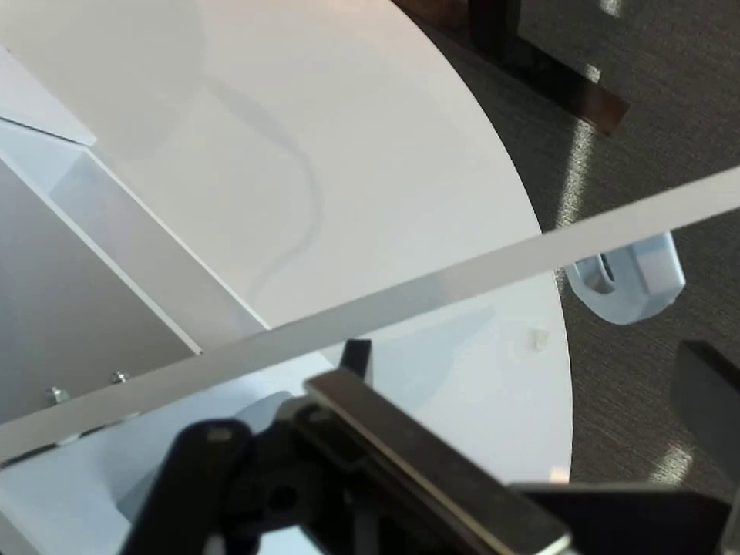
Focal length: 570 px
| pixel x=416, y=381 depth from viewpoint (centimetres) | 50 |
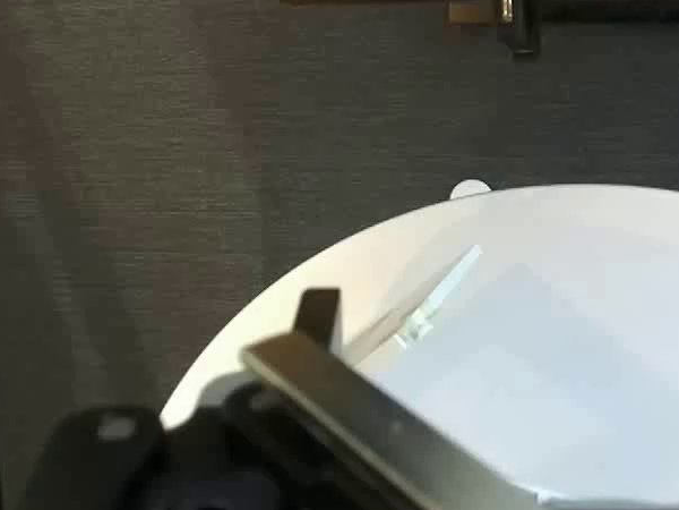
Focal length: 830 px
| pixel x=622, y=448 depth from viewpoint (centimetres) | 75 |
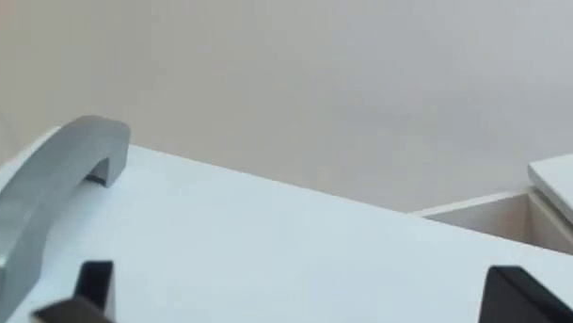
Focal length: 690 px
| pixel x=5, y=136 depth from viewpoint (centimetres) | 48 |
